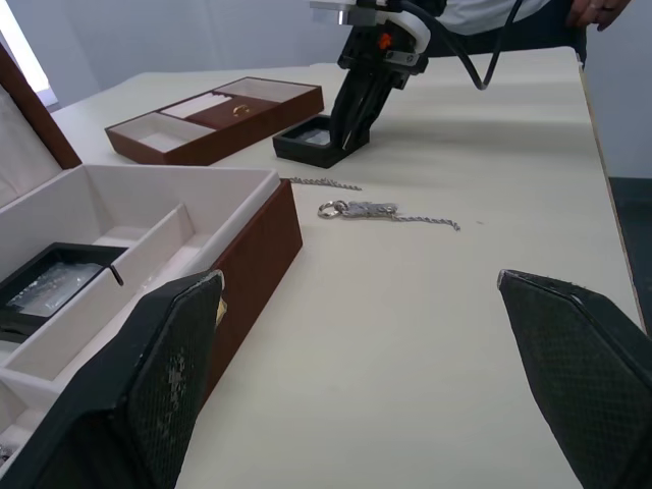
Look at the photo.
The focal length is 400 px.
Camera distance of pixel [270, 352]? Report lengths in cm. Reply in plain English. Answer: Pixel [270, 352] sits about 19.9 centimeters away.
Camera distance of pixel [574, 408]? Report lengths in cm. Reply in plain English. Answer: Pixel [574, 408] sits about 7.2 centimeters away.
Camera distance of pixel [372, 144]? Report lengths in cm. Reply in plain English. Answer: Pixel [372, 144] sits about 38.8 centimeters away.
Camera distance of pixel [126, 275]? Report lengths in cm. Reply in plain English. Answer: Pixel [126, 275] sits about 24.4 centimeters away.
